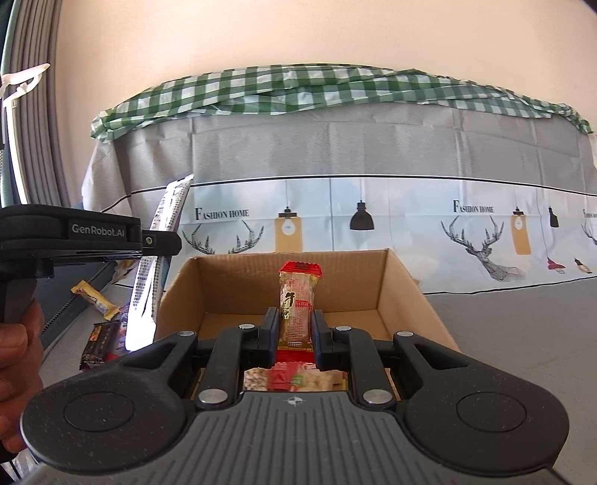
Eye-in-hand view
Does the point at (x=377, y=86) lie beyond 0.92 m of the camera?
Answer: No.
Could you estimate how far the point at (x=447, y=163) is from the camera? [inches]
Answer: About 23.0 in.
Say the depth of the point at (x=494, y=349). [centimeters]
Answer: About 32.7 cm.
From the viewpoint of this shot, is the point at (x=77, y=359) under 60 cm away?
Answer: Yes.
